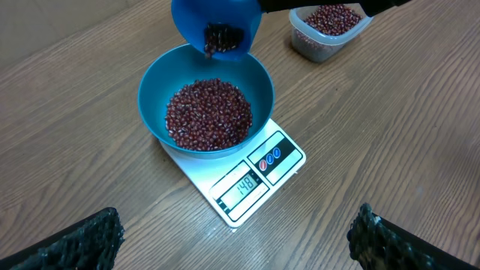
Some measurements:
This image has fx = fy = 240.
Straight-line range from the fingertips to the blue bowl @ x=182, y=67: 299 millimeters.
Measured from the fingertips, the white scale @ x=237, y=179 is 244 millimeters away.
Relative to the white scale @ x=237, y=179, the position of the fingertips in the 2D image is lower.
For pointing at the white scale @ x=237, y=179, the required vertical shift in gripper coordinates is down.
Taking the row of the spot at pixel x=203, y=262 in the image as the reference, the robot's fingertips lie above it.
